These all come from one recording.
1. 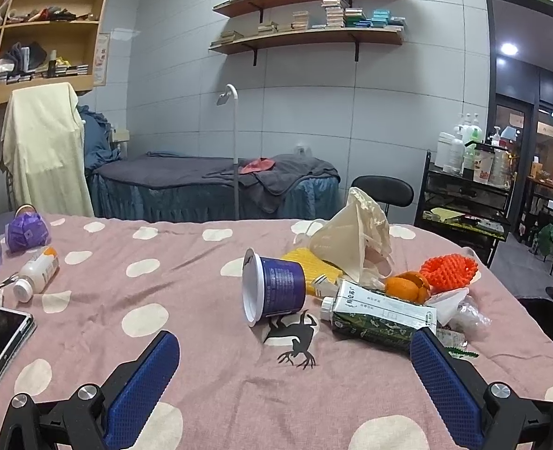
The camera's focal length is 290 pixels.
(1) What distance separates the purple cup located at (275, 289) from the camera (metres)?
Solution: 0.307 m
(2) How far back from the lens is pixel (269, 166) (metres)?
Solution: 1.150 m
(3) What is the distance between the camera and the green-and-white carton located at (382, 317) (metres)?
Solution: 0.275 m
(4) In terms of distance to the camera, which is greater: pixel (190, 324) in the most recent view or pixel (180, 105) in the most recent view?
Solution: pixel (180, 105) in the most recent view
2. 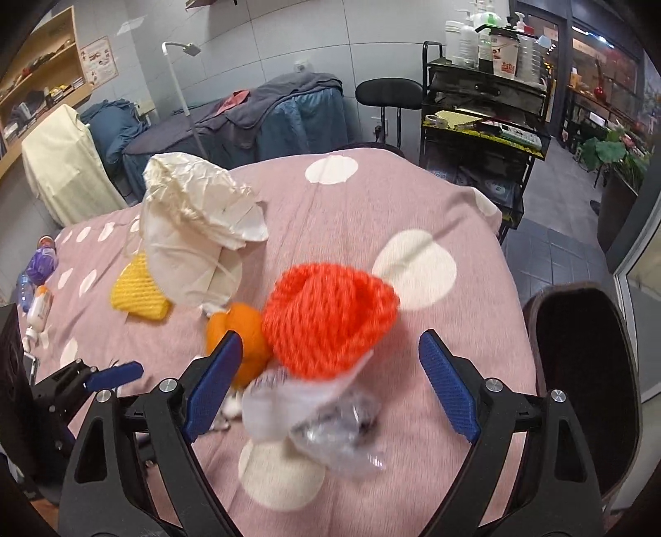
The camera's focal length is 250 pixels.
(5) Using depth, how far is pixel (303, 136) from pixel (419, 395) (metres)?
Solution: 0.874 m
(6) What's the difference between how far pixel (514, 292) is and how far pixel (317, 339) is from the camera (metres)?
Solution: 0.053 m
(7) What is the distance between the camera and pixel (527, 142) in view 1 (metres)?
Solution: 2.929 m
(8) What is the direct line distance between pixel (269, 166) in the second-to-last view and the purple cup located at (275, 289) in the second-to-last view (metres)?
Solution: 0.898 m
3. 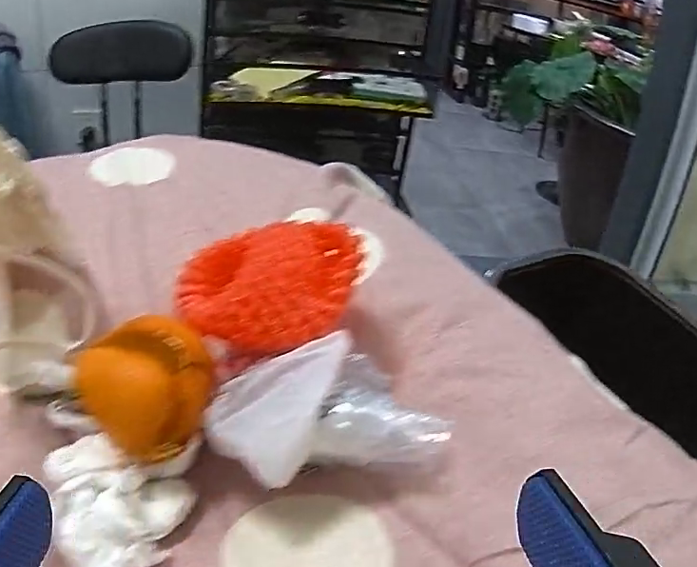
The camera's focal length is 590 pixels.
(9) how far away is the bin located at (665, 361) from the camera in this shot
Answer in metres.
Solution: 0.498 m
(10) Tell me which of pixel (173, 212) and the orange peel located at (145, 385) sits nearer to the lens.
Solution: the orange peel located at (145, 385)
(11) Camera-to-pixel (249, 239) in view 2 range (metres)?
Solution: 0.224 m
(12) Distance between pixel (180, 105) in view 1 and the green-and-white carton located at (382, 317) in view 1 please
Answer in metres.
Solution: 2.328 m
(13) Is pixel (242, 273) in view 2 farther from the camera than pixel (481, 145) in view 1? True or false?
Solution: false
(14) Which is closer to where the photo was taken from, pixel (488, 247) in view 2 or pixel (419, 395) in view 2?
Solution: pixel (419, 395) in view 2
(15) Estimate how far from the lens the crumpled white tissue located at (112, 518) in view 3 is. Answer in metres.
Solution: 0.195 m
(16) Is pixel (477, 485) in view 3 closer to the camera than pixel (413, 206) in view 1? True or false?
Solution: true
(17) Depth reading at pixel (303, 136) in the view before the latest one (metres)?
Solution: 0.809 m
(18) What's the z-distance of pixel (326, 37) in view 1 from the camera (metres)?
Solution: 1.319 m
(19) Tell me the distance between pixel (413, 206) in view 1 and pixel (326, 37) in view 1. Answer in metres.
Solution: 1.037 m
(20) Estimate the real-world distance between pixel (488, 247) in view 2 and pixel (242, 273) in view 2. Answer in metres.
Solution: 0.236 m
